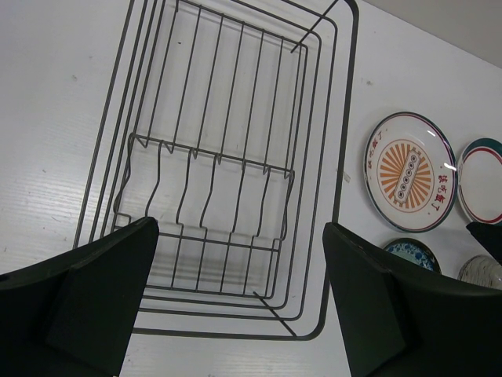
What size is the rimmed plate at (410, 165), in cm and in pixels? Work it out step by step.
True size ≈ 20.7 cm
Edge pixels: (411, 112), (411, 232)
Apparent size = 232 - 112 = 120 px
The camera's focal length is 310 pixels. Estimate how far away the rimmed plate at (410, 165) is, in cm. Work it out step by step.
Depth = focal length · true size / apparent size = 310 · 20.7 / 120 = 53.5 cm
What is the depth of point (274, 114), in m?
0.452
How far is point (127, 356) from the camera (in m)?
0.359
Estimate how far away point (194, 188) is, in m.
0.402
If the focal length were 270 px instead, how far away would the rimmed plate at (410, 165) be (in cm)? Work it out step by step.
Depth = focal length · true size / apparent size = 270 · 20.7 / 120 = 46.6 cm
